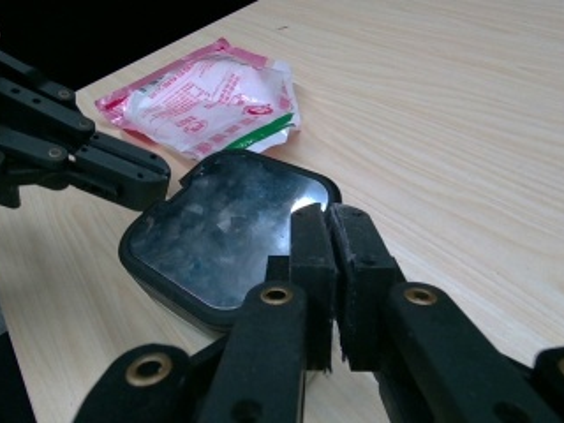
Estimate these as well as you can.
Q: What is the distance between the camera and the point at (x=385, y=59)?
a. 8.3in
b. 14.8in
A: b
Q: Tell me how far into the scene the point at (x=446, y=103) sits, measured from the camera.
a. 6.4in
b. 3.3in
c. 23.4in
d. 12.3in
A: d
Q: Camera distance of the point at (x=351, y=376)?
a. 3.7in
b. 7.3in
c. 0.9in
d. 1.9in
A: b
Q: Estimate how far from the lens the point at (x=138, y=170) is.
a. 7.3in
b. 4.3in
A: a
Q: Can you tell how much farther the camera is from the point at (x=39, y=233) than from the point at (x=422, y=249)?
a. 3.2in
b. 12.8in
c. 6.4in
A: a
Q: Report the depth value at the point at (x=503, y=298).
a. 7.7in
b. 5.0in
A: a
